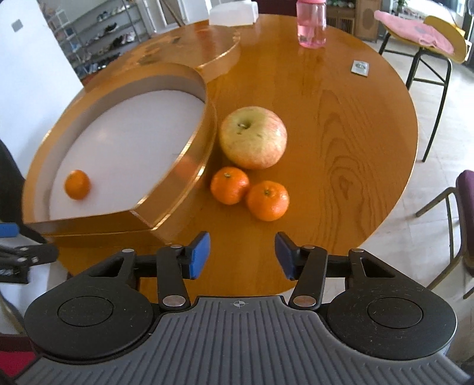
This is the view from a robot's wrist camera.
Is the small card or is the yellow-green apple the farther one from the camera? The small card.
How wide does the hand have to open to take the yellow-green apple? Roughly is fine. 8 cm.
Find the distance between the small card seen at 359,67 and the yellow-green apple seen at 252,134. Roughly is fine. 36 cm.
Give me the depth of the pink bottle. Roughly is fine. 37 cm.
